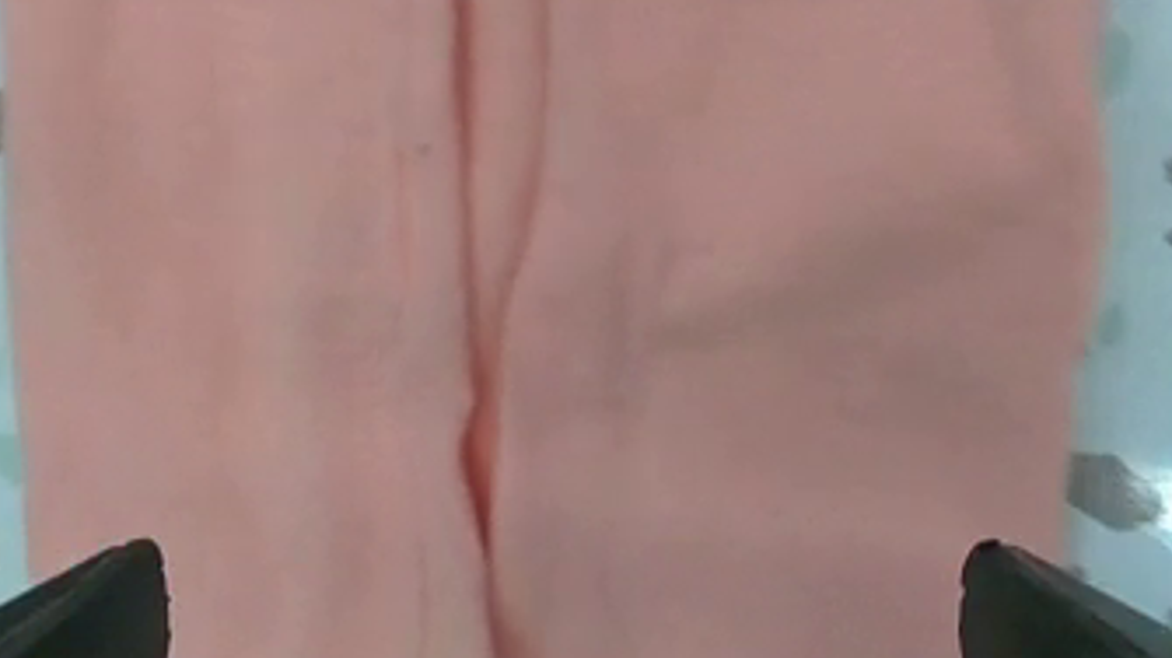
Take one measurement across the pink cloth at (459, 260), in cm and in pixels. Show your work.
Real size ≈ 22.8 cm
Edges: (12, 260), (1093, 260)
Size in pixels = 1093 - 12 = 1081 px
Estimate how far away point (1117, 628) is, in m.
0.114
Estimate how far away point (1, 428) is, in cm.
31.8
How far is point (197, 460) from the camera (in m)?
0.305
